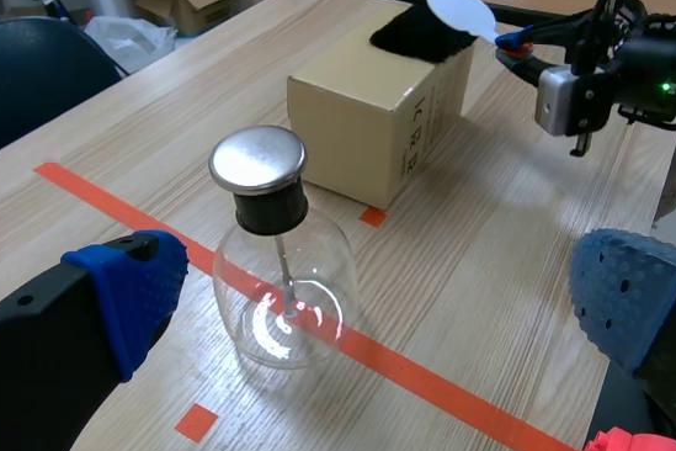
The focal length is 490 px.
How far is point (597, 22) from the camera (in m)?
0.304
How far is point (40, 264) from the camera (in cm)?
39.1
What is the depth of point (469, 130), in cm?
49.8
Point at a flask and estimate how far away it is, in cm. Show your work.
Position in the image: (285, 282)
Endpoints: (217, 250), (347, 244)
Span in pixels = sqrt((347 - 217)^2 + (250 - 244)^2) = 130 px
Physical span ≈ 7.8 cm
Depth = focal length * physical span / span in pixels = 490 * 7.8 / 130 = 29.4 cm
